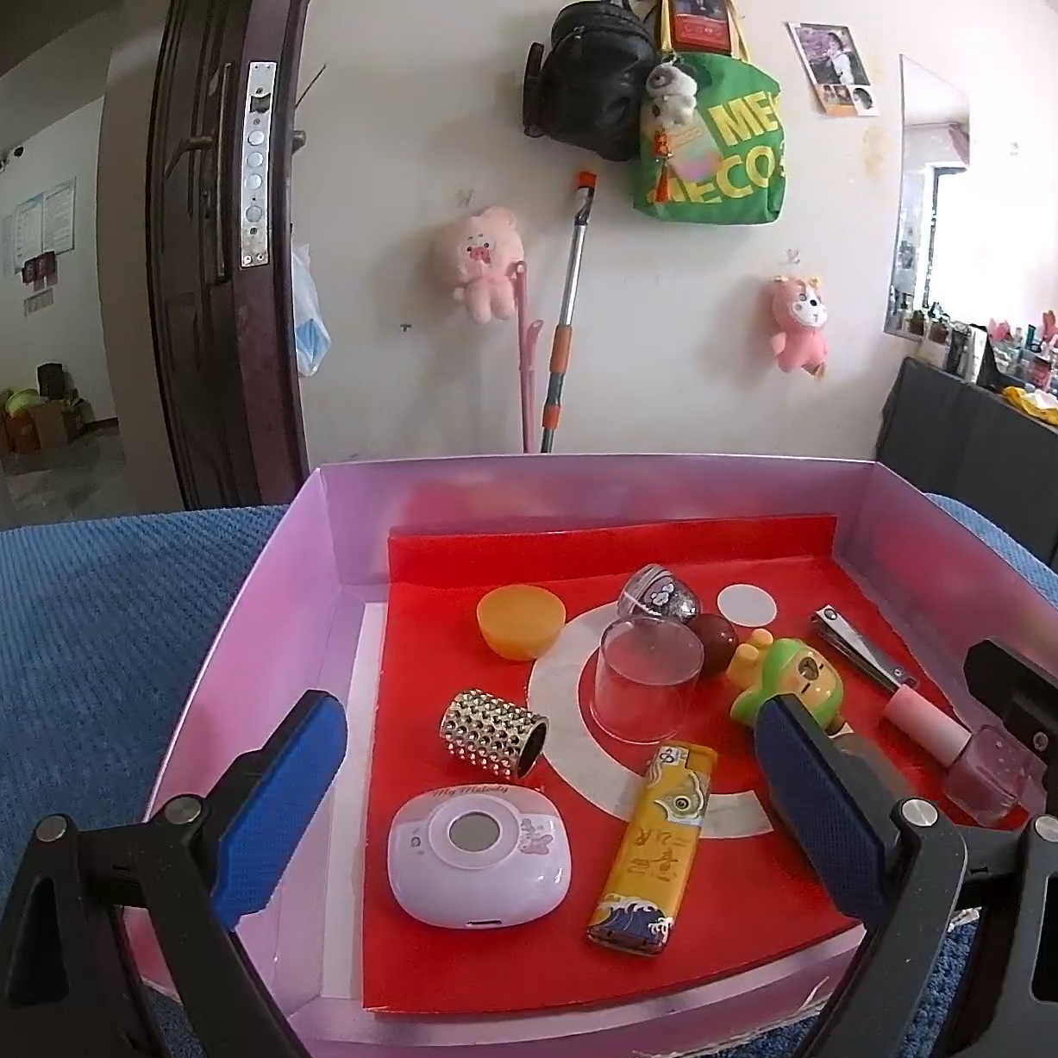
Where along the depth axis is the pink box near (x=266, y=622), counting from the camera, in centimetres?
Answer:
16.0cm.
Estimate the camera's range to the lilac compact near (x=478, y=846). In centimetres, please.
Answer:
12.5cm.
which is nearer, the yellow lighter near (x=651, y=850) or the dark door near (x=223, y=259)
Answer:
The yellow lighter.
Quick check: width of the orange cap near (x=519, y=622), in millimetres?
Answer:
37mm.
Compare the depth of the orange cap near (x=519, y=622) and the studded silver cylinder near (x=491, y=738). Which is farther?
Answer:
The orange cap.
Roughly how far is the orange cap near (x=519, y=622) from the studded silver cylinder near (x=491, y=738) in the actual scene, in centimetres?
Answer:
6.5cm.
